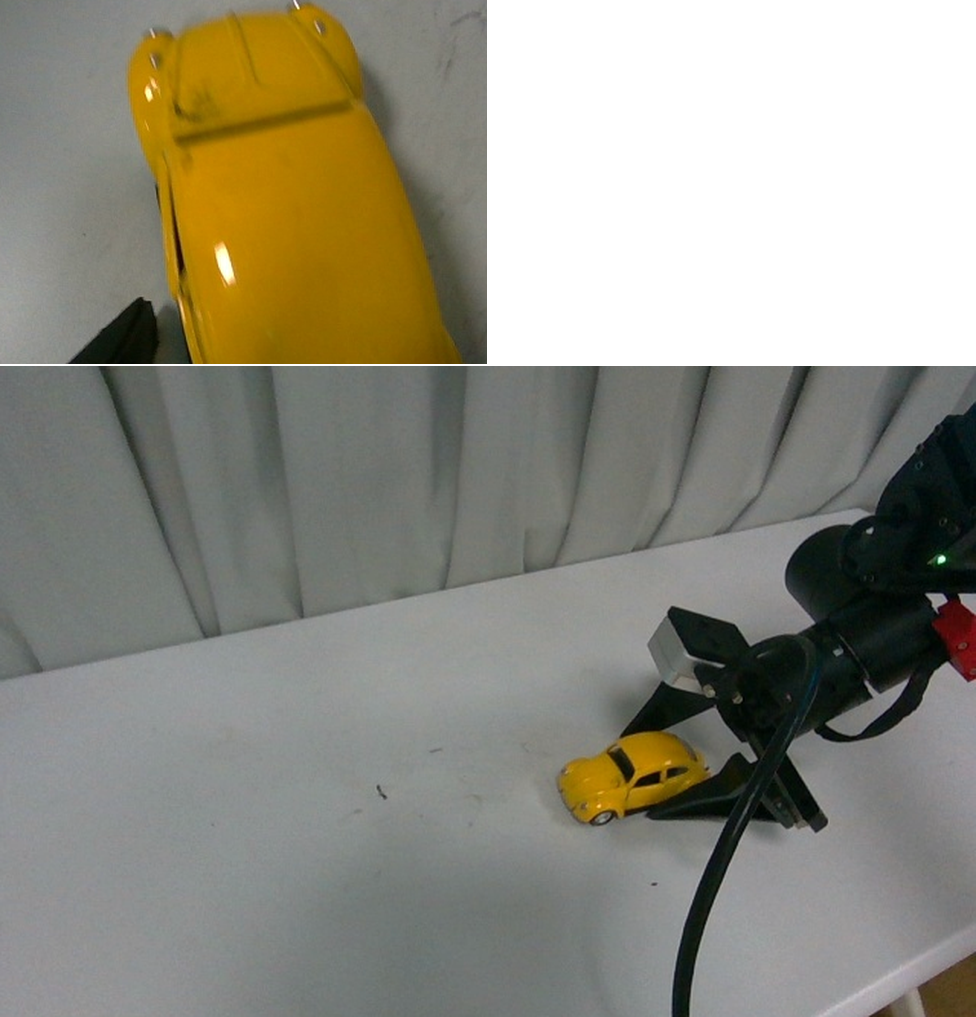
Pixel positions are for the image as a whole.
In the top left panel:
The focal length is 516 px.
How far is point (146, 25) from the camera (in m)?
0.13
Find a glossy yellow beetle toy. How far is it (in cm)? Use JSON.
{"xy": [295, 265], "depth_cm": 8.0}
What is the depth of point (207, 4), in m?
0.13
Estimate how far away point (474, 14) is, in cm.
14.0
